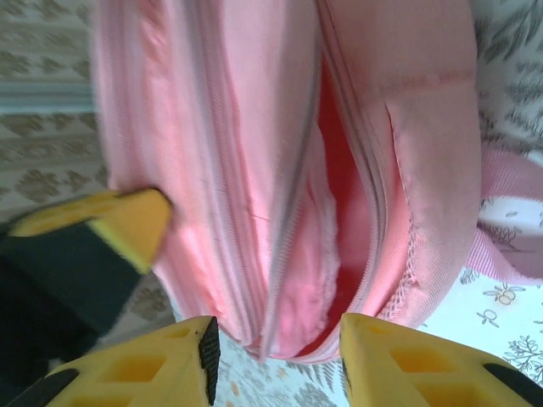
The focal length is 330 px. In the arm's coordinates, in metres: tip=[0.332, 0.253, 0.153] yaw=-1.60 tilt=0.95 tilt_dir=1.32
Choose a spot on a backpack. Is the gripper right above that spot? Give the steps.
Backpack: at (304, 131)
Going straight down, the gripper lands at: (423, 259)
Offset right in the picture ~ -0.024 m
Offset up in the picture ~ 0.052 m
Picture right, in the arm's axes = (cos(yaw), sin(yaw)) = (cos(-1.60), sin(-1.60)) = (-0.029, -1.000)
Picture up, in the arm's axes = (-sin(yaw), cos(yaw)) = (1.000, -0.029)
Move = offset right * picture right + offset up * picture up = -0.024 * (-0.029, -1.000) + 0.052 * (1.000, -0.029) = (0.053, 0.022) m
Goal = tip + move = (0.332, 0.253) + (0.053, 0.022) = (0.385, 0.275) m
Distance to move = sqrt(0.053**2 + 0.022**2) = 0.057 m
Lined up (within 0.02 m)? 0.057 >= 0.02, so no
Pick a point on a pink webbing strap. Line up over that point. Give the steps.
Pink webbing strap: at (507, 256)
Going straight down, the gripper lands at: (423, 259)
Offset right in the picture ~ 0.011 m
Offset up in the picture ~ -0.013 m
Picture right, in the arm's axes = (cos(yaw), sin(yaw)) = (cos(-1.60), sin(-1.60)) = (-0.029, -1.000)
Picture up, in the arm's axes = (-sin(yaw), cos(yaw)) = (1.000, -0.029)
Move = offset right * picture right + offset up * picture up = 0.011 * (-0.029, -1.000) + (-0.013) * (1.000, -0.029) = (-0.013, -0.011) m
Goal = tip + move = (0.332, 0.253) + (-0.013, -0.011) = (0.319, 0.242) m
Distance to move = sqrt((-0.013)**2 + (-0.011)**2) = 0.017 m
Already lined up (within 0.02 m)? 0.017 < 0.02, so yes
